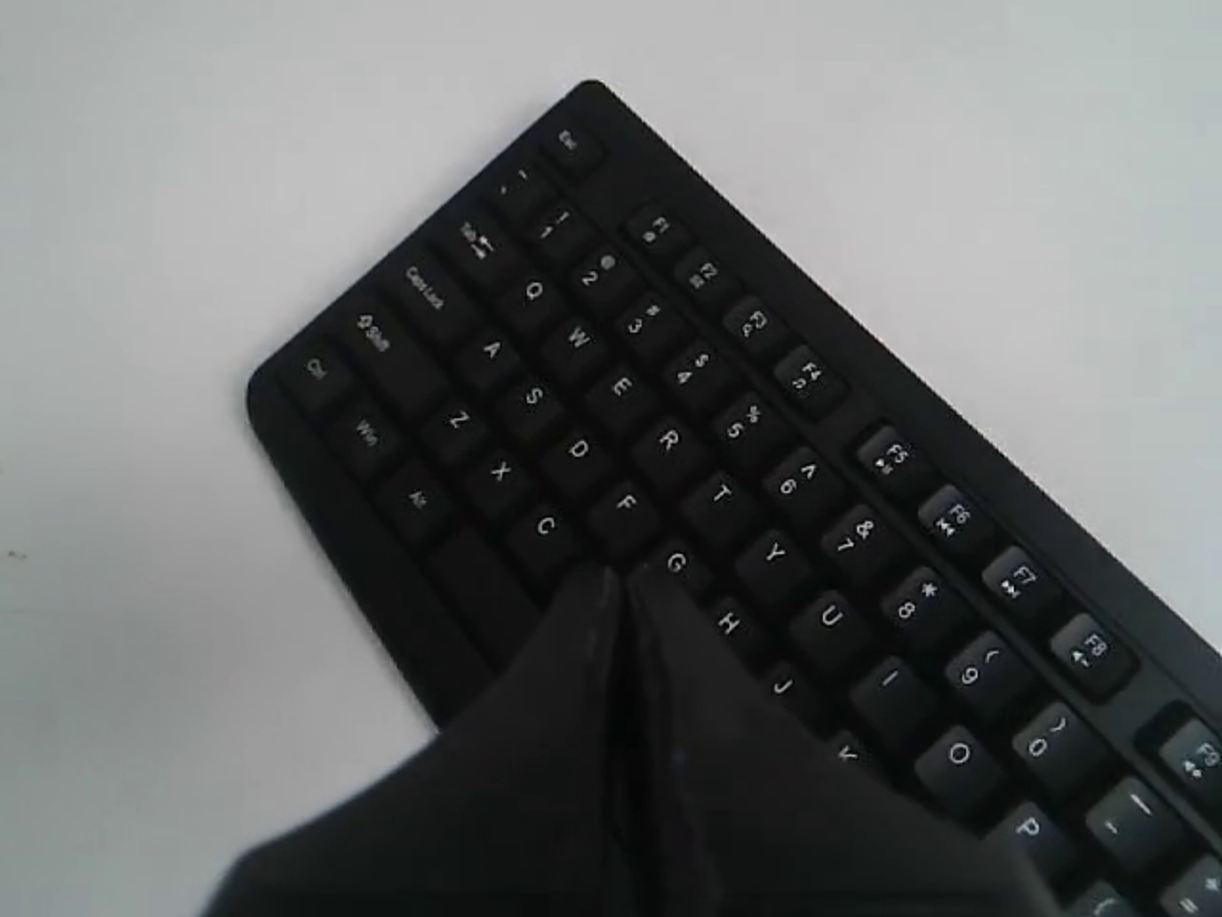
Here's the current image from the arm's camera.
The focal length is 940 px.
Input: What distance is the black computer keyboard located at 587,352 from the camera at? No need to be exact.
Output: 242 millimetres
